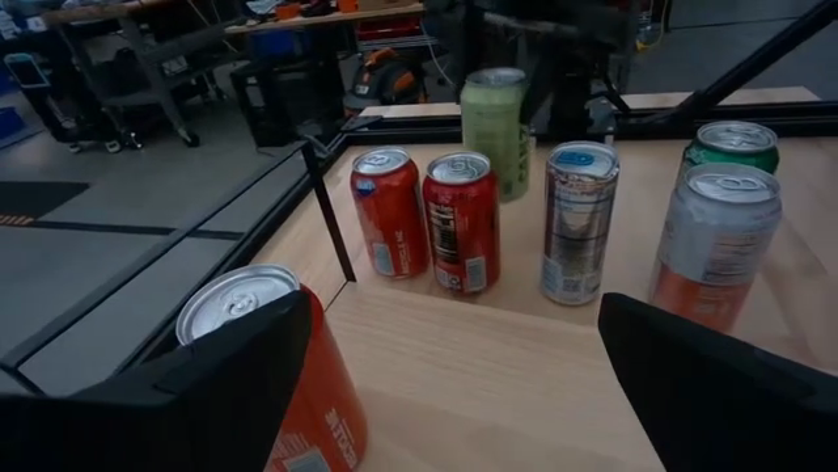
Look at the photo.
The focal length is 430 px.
A puck slides from the silver-and-orange can at [726, 207] horizontally toward the right border of the image. Will it go over the image's central vertical line? Answer: no
To make the red Zero can at [461, 182]'s bounding box enclose the green can at [731, 142] as well, do you extend it on the left or right side? Answer: right
Which sideways direction, right or left, would bring the gripper nearer to the silver-and-orange can at [726, 207] as the camera sees it? Answer: right
To shift a digital zoom from framing the red Zero can at [461, 182] to framing the green can at [731, 142], which horizontal direction must the view pan in the image, left or right? Answer: right
